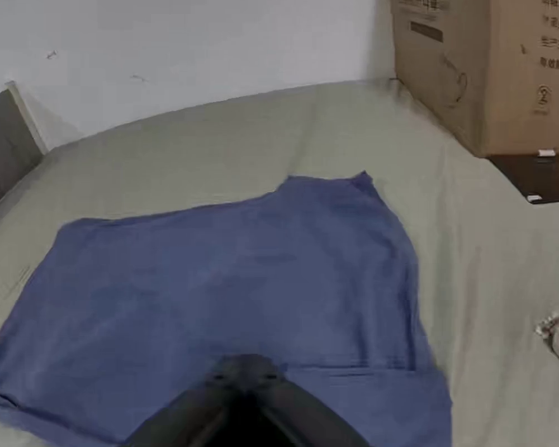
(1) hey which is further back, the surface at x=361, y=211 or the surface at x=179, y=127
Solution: The surface at x=179, y=127.
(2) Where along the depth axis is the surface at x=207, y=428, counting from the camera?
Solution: 6.8 cm.
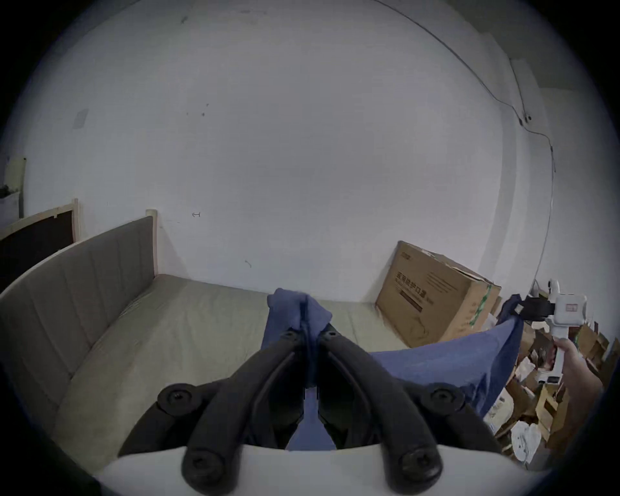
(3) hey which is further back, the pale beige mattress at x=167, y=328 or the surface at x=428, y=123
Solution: The surface at x=428, y=123.
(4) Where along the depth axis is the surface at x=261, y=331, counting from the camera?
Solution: 74.7 cm.
